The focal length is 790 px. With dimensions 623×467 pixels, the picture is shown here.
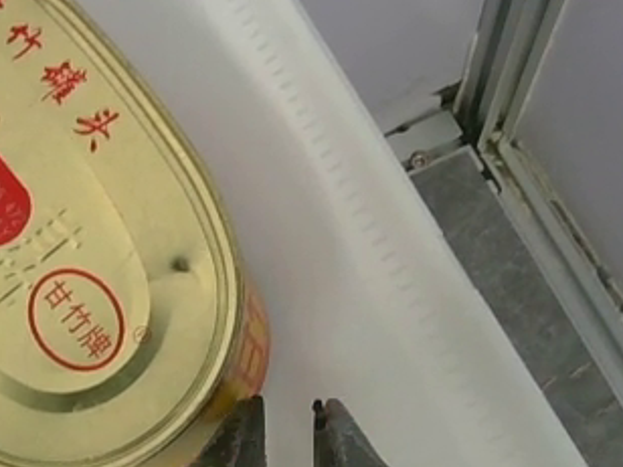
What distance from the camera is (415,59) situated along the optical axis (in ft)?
1.609

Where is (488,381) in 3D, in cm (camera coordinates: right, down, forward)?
(3.7, 3.1, 16.1)

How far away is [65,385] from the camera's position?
0.128 metres

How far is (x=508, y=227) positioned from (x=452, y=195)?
0.042 metres

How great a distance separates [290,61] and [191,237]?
0.070 meters

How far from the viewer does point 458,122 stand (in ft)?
1.845

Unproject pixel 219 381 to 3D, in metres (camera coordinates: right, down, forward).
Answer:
(-0.015, 0.024, 0.128)

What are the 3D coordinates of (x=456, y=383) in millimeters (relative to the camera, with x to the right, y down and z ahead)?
(30, 31, 161)

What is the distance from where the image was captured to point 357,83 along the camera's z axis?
1.567 feet

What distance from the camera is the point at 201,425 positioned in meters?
0.132

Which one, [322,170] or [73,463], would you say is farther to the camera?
[322,170]

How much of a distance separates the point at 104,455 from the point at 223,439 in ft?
0.067

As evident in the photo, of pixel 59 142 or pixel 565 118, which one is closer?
pixel 59 142

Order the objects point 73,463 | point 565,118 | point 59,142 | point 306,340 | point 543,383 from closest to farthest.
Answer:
point 73,463 < point 59,142 < point 306,340 < point 543,383 < point 565,118

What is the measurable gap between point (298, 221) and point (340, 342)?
0.096ft

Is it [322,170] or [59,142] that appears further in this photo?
[322,170]

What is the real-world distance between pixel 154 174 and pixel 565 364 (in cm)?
39.0

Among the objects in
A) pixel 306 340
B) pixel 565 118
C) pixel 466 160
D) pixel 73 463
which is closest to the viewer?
pixel 73 463

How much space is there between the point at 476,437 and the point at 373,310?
0.112ft

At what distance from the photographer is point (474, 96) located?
1.766 ft

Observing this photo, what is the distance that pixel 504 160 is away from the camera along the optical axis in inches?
22.61

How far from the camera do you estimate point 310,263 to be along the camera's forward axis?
0.173m

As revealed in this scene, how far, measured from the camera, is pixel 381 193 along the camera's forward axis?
178mm
